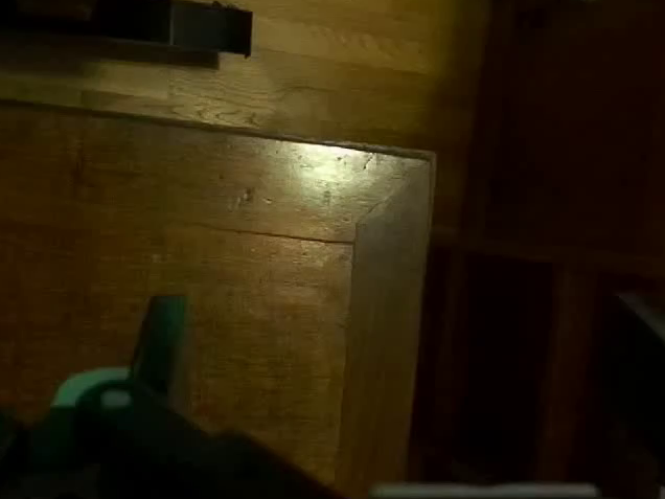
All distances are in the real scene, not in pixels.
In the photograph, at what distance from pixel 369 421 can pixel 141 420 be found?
50.8 centimetres

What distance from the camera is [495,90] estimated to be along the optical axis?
1525 millimetres

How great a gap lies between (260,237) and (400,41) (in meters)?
0.996

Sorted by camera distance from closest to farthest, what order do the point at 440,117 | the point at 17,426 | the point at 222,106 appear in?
the point at 17,426 → the point at 222,106 → the point at 440,117

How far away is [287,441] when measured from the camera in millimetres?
577

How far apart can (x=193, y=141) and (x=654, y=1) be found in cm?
100.2

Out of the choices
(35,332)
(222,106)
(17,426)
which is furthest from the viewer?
(222,106)

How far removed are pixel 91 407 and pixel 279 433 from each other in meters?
0.480

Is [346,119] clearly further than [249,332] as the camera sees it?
Yes

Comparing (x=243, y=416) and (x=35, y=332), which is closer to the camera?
(x=35, y=332)

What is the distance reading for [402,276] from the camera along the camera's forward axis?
1.977ft

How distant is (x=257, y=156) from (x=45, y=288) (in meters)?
0.177

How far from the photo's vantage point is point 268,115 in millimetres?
1375

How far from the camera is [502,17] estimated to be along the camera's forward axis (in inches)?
59.65

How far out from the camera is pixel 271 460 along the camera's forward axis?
0.095m

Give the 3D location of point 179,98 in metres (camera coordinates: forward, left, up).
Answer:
(1.314, 0.268, 0.263)

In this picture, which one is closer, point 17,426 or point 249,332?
point 17,426

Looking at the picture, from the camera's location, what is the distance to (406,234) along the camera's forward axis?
60.1cm

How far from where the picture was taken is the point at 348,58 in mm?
1424

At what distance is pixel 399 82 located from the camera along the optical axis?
1.468 meters

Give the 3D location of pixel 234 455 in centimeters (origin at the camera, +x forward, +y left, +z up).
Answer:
(9.5, 1.2, -2.5)

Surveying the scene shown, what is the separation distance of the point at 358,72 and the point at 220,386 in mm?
983

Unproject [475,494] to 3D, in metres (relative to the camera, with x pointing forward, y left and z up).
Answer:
(0.102, -0.018, -0.031)
